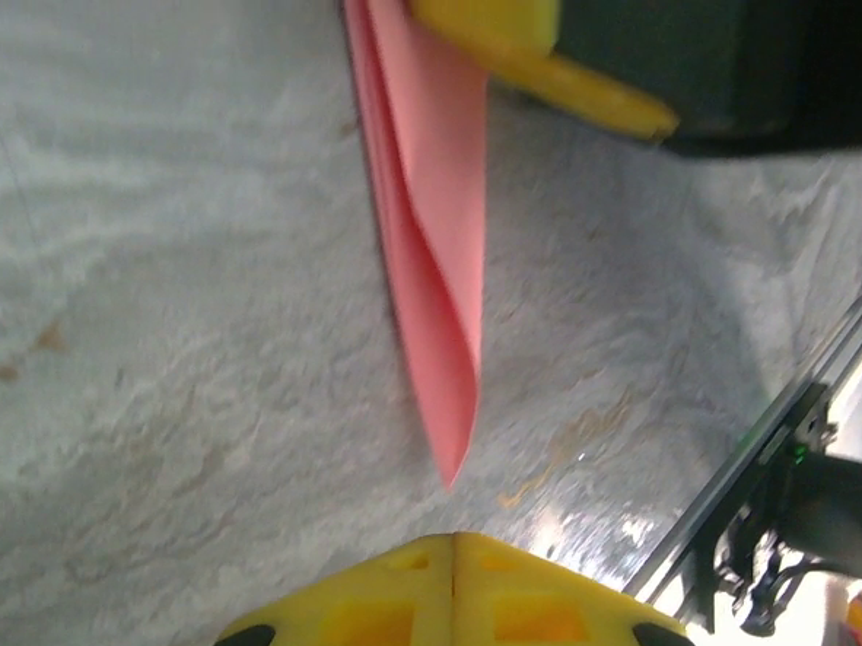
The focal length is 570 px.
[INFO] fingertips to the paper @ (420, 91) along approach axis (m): 0.070
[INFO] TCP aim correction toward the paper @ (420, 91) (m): left: 0.007 and up: 0.069
